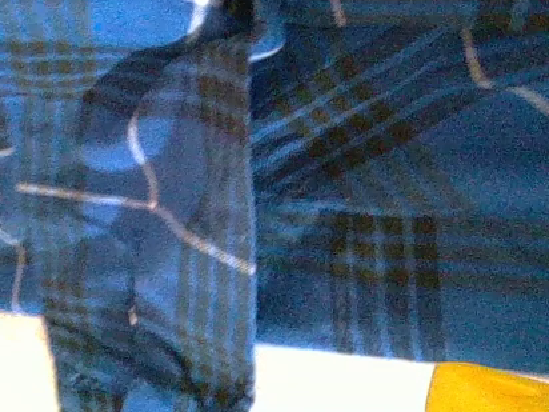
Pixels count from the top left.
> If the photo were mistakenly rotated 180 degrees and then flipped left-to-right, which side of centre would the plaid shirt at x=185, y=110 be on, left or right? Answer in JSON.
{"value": "left"}
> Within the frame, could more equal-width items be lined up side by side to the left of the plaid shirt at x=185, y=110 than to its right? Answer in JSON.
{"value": "no"}
